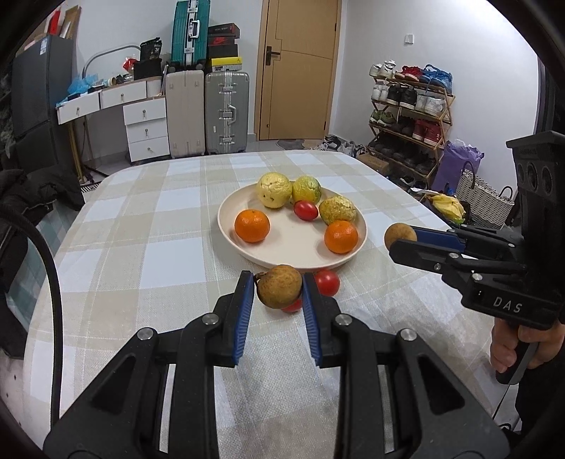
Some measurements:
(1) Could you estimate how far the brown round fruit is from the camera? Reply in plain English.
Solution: About 10.9 cm from the camera.
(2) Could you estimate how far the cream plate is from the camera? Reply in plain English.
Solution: About 27.3 cm from the camera.
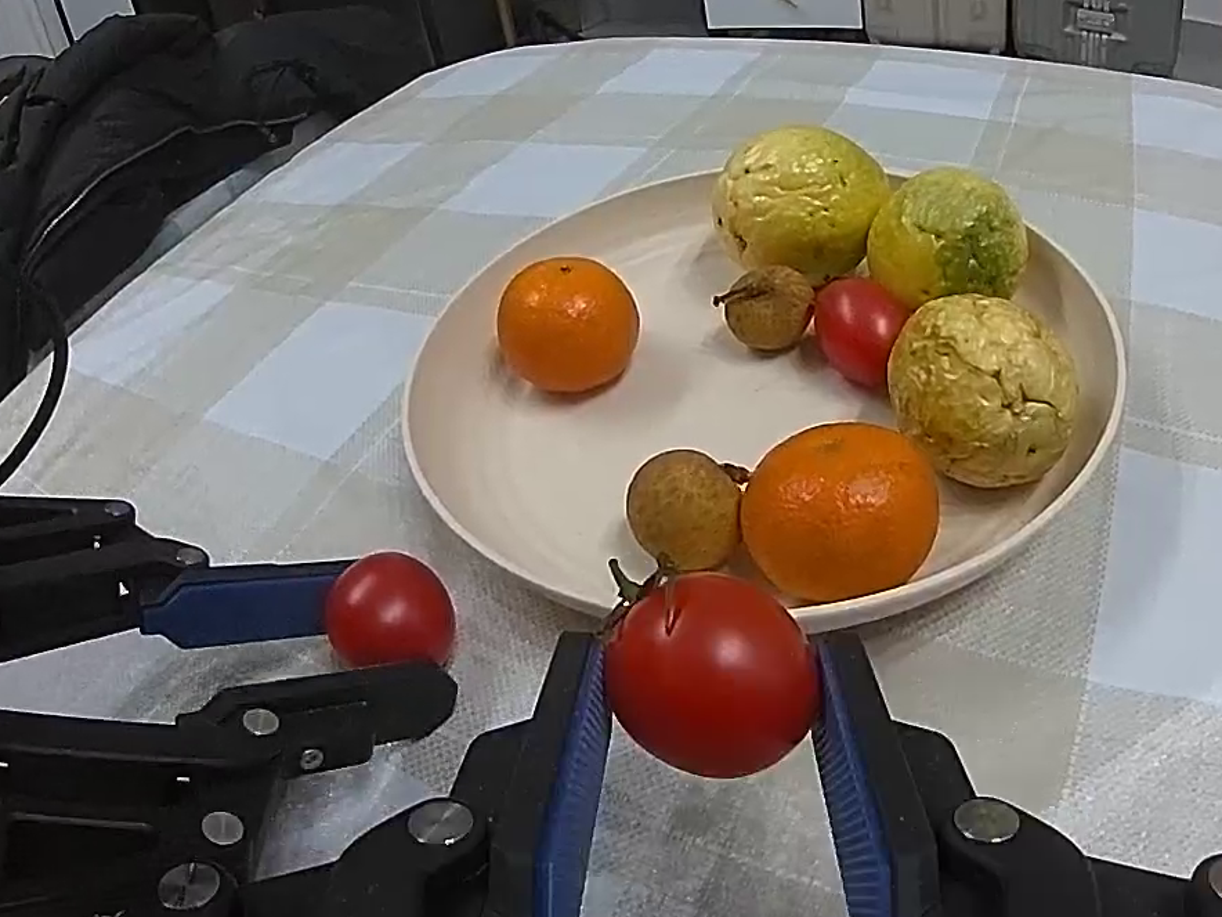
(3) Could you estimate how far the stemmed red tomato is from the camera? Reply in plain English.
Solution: About 10.7 cm from the camera.
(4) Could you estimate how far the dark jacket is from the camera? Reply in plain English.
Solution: About 59.9 cm from the camera.
